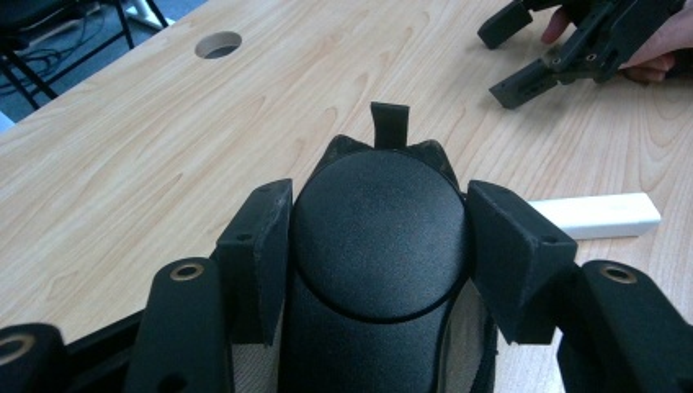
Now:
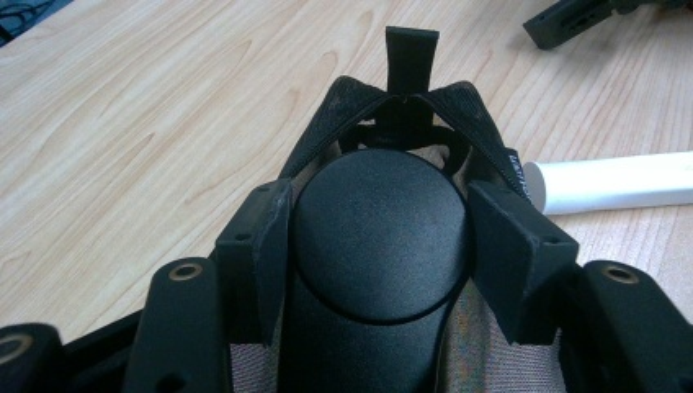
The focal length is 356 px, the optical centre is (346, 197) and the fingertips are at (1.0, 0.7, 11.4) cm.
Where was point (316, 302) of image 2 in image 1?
[316, 301]
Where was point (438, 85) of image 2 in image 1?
[417, 140]
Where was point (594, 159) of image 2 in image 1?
[546, 199]
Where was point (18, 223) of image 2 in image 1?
[67, 247]
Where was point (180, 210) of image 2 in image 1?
[204, 238]
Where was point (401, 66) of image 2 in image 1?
[383, 130]
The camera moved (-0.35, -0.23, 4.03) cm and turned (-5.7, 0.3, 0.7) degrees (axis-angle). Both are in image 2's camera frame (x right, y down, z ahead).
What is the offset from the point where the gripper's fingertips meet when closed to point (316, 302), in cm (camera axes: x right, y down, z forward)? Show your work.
In image 1: (316, 301)
Lens distortion: small
Corrected for the turn = (316, 301) rotated by (5.7, -0.3, -0.7) degrees = (316, 264)
Parallax in y = 264 - 302 = -38 px
Pixels from centre = 264 - 197 = 67 px
Depth = (focal length * move down - pixels from centre * move ahead) / parallax = (356 * (-0.23) - 67 * 4.03) / (-38) = (-81.88 - 270.01) / (-38) = -351.89 / (-38) = 9.3 cm
Right of the camera = (x - centre x) * depth / focal length = (316 - 346) * 9.3 / 356 = -0.8 cm
Down from the camera = (y - centre y) * depth / focal length = (302 - 197) * 9.3 / 356 = 2.7 cm
Offset = (right, down, depth) - fingertips = (-0.8, 2.7, 9.3) - (1.0, 0.7, 11.4) = (-1.8, 2.0, -2.1) cm
Is that point where the fingertips would close? maybe
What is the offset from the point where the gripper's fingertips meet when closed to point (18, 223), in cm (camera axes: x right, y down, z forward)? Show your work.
In image 1: (67, 247)
Lens distortion: small
Corrected for the turn = (67, 247) rotated by (5.7, -0.3, -0.7) degrees = (67, 215)
Parallax in x = 67 - 18 = 49 px
Pixels from centre = 67 - 346 = -279 px
Depth = (focal length * move right - pixels from centre * move ahead) / parallax = (356 * (-0.35) - (-279) * 4.03) / 49 = (-124.6 - (-1124.37)) / 49 = 999.77 / 49 = 20.4 cm
Right of the camera ≈ -19.0 cm
Down from the camera ≈ 1.5 cm
Offset = (right, down, depth) - fingertips = (-19.0, 1.5, 20.4) - (1.0, 0.7, 11.4) = (-20.0, 0.8, 9.0) cm
Is that point where the fingertips would close? no
